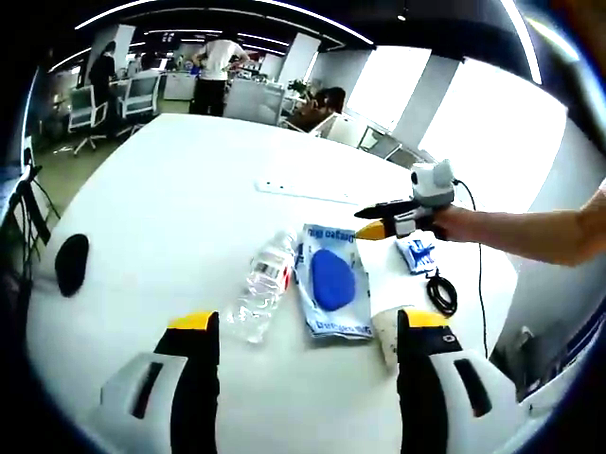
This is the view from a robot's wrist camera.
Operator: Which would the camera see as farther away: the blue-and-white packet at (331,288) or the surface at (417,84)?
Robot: Between the blue-and-white packet at (331,288) and the surface at (417,84), the more distant from the lens is the surface at (417,84).
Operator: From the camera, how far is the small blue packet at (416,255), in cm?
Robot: The small blue packet at (416,255) is at a depth of 44 centimetres.
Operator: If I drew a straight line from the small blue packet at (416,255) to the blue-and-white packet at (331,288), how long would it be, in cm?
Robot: Measured point to point, the small blue packet at (416,255) and the blue-and-white packet at (331,288) are 27 centimetres apart.
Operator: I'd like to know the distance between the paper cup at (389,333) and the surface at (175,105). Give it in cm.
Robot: Measured in 3D, the distance from the paper cup at (389,333) to the surface at (175,105) is 500 centimetres.
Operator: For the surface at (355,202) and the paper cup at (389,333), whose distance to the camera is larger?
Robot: Of the surface at (355,202) and the paper cup at (389,333), the one sitting further away is the surface at (355,202).
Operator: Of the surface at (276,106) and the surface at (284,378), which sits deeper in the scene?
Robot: Between the surface at (276,106) and the surface at (284,378), the more distant from the lens is the surface at (276,106).
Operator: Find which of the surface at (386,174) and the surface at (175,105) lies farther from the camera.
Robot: In terms of distance to the camera, between the surface at (386,174) and the surface at (175,105) the larger belongs to the surface at (175,105).
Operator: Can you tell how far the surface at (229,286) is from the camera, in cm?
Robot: The picture puts the surface at (229,286) at a depth of 24 centimetres.
